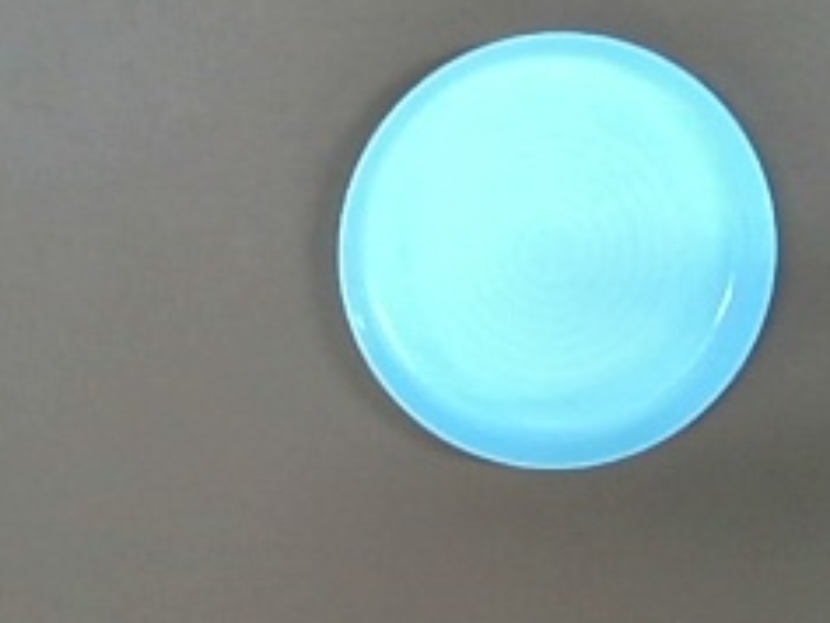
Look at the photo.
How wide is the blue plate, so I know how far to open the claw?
185 millimeters.

